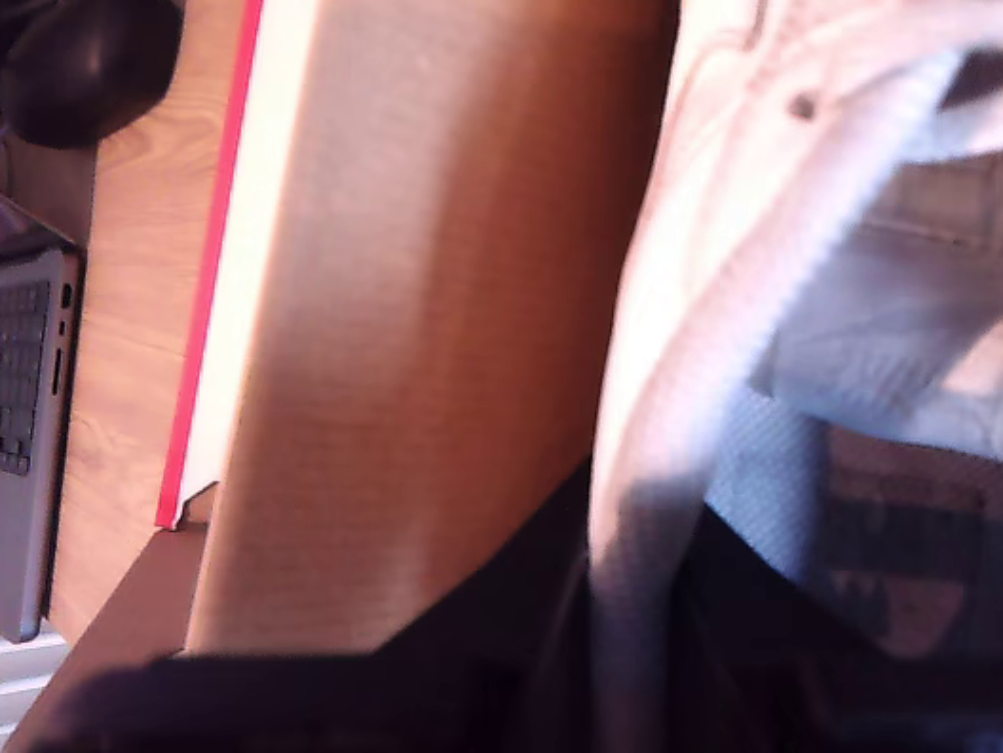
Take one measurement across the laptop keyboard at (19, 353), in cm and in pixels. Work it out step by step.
Physical size ≈ 12.0 cm
Opposite edges: (19, 286), (19, 474)
Size in pixels = 474 - 286 = 188 px
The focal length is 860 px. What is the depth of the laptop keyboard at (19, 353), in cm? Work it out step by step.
Distance from the camera = focal length · physical size / size in pixels = 860 · 12.0 / 188 = 54.9 cm
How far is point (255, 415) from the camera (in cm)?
14.1
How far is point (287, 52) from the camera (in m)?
0.325
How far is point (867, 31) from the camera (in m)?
0.105
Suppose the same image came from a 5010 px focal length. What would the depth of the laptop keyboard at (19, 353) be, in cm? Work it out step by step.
Distance from the camera = focal length · physical size / size in pixels = 5010 · 12.0 / 188 = 319.8 cm
